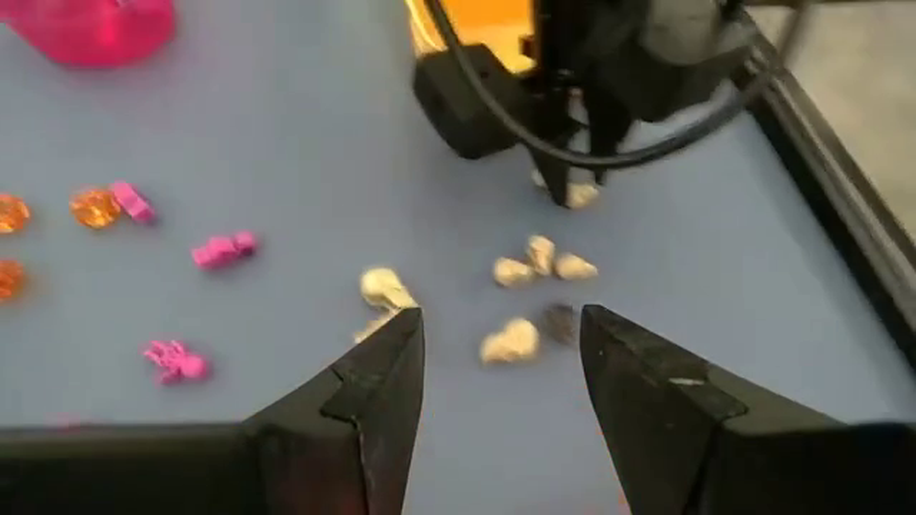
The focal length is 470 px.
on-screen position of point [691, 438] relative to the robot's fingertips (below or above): below
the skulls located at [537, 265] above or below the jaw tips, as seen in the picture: above
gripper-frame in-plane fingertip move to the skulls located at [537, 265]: 0.04 m to the right / 0.05 m down
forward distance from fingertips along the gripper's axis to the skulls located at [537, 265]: 0.18 m
